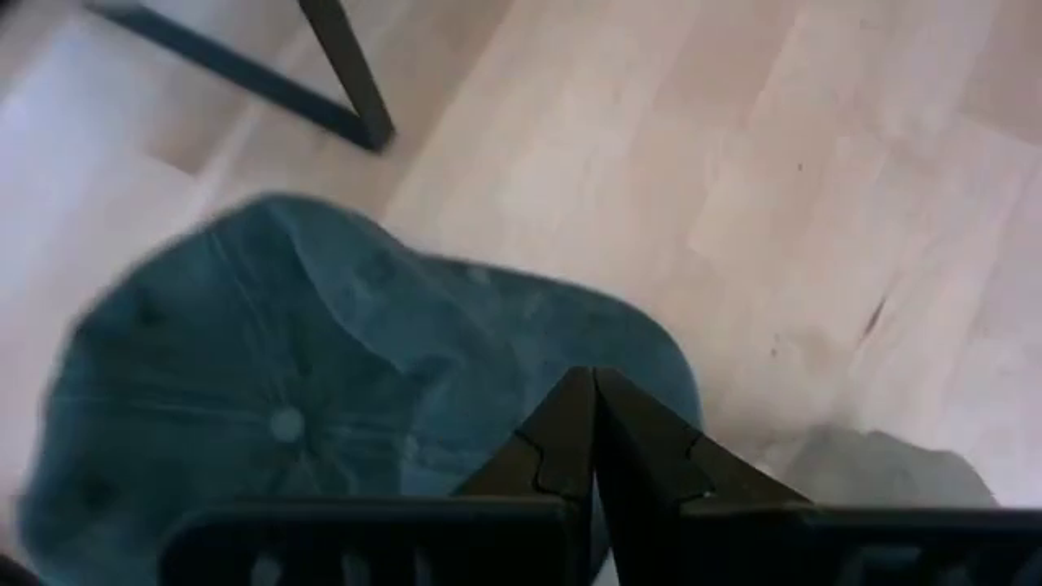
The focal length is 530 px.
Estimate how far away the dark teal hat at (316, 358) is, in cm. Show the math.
Actual size ≈ 21.6 cm
Opposite edges: (39, 440), (568, 285)
Size in pixels = sqrt((568 - 39)^2 + (440 - 285)^2) = 551 px
Depth = focal length * actual size / size in pixels = 530 * 21.6 / 551 = 20.8 cm
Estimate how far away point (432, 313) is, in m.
0.201
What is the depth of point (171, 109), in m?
0.273
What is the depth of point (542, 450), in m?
0.068
